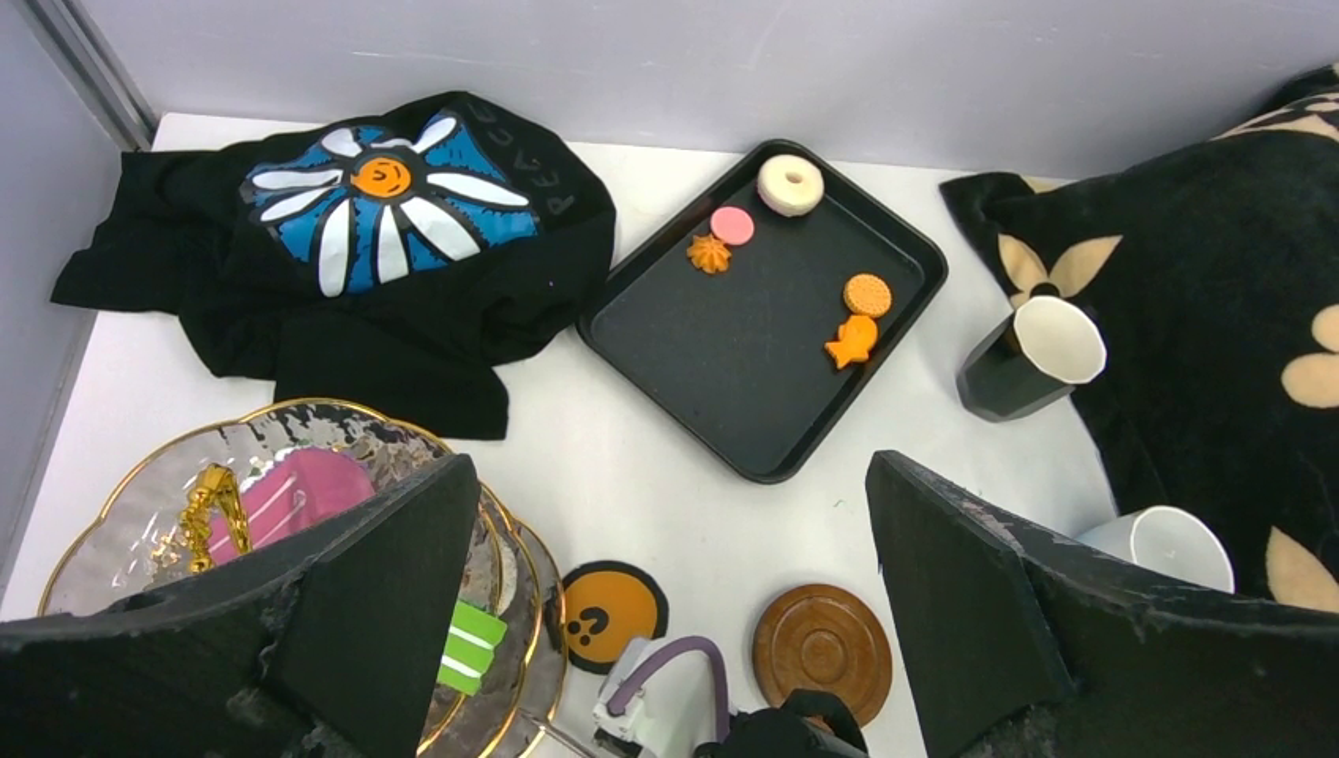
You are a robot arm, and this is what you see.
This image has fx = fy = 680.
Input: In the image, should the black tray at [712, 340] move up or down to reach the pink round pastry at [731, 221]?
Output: up
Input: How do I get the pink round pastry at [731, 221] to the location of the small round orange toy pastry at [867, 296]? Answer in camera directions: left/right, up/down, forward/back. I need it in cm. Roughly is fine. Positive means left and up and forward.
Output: [-13, -8, -1]
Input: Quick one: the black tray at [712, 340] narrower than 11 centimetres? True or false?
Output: False
